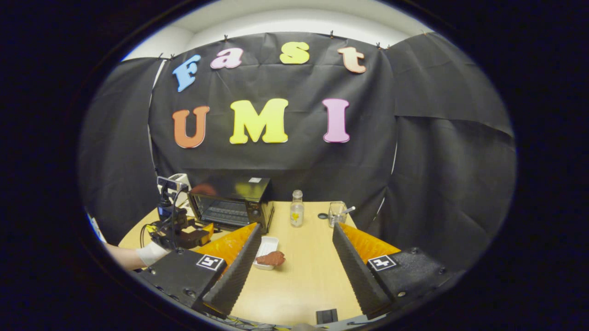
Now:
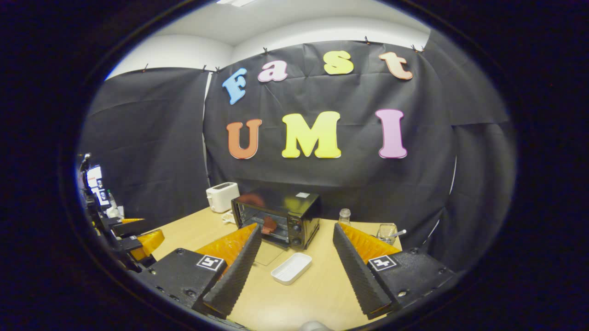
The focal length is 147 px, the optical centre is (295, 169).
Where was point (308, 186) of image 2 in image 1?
[256, 170]
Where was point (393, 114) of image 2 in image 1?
[339, 103]
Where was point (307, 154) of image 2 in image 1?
[255, 140]
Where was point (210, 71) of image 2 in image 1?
[164, 59]
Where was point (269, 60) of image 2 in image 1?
[226, 47]
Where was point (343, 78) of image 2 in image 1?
[296, 68]
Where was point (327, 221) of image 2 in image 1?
[281, 203]
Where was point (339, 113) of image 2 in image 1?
[288, 101]
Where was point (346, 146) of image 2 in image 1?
[292, 131]
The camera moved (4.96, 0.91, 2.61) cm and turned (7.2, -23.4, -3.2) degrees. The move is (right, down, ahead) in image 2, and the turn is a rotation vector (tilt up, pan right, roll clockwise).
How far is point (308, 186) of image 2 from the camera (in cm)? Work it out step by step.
Same point in image 1: (256, 170)
Lens distortion: small
With the camera's turn undone = (256, 170) rotated by (-7.2, 23.4, 3.2) degrees = (317, 188)
Disparity in x = 317 - 308 = 9 px, too small to triangulate
Estimated depth ~ 87.0 cm
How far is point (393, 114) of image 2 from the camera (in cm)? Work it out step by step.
Same point in image 1: (339, 103)
Lens distortion: too large to triangulate
Estimated depth ~ 61.8 cm
